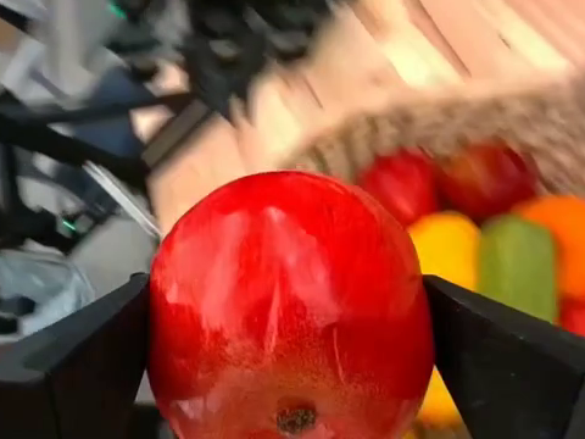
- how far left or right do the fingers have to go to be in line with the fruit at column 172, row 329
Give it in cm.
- 2.8 centimetres to the left.
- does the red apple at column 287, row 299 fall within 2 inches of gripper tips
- Yes.
